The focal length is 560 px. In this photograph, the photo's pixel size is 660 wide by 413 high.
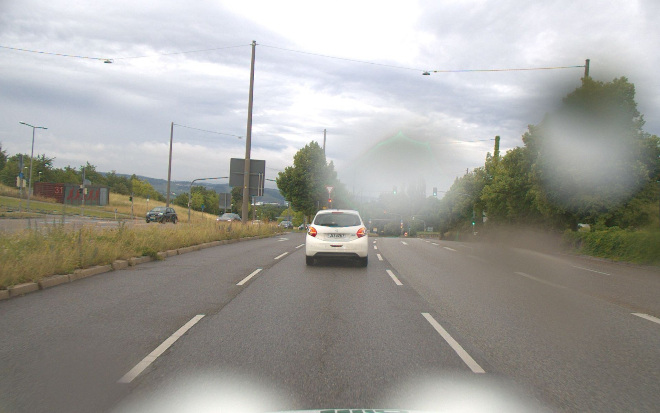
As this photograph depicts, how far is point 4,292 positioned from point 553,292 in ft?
30.6

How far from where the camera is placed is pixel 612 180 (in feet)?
96.6

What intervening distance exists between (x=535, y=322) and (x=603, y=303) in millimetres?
2512

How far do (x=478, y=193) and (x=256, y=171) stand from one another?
105 feet

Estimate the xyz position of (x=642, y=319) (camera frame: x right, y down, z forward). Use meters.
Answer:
(4.44, 1.60, 8.02)

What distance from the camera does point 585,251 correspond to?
26570 mm

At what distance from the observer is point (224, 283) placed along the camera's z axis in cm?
1070

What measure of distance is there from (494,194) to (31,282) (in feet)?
153

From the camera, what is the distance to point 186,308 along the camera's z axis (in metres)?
7.95

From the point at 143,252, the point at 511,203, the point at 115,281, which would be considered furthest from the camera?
the point at 511,203

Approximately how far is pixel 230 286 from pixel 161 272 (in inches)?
109

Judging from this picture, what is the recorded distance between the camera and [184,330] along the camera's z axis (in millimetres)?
6619

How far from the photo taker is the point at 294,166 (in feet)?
209

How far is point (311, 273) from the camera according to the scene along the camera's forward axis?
13.8 meters

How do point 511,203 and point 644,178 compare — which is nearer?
point 644,178

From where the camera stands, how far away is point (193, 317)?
744cm

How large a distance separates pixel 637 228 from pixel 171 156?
55.5 meters

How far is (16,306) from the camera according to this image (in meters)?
8.13

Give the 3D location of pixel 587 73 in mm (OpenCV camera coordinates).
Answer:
(15792, -7754, 34731)

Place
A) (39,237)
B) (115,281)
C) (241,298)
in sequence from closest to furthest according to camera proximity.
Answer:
(241,298) → (115,281) → (39,237)

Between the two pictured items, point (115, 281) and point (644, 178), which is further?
point (644, 178)

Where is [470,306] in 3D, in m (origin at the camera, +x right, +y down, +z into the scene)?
(2.09, 1.53, 8.61)
